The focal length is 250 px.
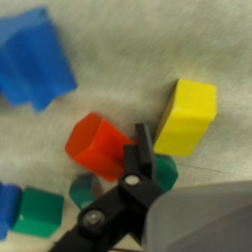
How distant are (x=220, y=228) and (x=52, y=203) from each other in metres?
0.212

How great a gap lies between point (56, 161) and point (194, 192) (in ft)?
0.576

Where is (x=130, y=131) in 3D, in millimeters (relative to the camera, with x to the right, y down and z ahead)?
(4, 5, 210)

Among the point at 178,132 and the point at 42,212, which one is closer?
the point at 178,132

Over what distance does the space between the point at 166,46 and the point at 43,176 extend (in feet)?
0.558

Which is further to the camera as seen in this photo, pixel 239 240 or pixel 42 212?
pixel 42 212

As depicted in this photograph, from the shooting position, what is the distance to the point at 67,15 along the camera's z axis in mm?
144

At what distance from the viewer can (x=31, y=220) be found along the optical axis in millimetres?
230

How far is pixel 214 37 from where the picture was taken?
6.16 inches

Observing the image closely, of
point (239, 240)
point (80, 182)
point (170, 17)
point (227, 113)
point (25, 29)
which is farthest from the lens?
point (80, 182)

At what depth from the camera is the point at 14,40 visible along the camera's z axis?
0.404ft

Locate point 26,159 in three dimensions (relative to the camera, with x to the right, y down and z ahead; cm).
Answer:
(-9.0, 3.1, 22.8)

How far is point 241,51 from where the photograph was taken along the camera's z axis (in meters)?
0.164

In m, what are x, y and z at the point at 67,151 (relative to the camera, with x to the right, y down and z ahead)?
(-0.043, 0.019, 0.186)

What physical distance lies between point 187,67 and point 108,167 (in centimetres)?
8.9

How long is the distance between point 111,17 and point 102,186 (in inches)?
6.43

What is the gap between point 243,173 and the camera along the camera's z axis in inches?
10.43

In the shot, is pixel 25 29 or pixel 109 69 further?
pixel 109 69

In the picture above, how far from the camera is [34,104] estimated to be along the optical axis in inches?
5.71

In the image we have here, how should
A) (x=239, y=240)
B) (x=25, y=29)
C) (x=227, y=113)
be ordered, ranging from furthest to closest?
(x=227, y=113) > (x=25, y=29) > (x=239, y=240)

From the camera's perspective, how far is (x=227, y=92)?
0.613ft

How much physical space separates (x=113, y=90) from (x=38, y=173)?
12.0 centimetres

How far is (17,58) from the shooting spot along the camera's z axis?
12.8cm
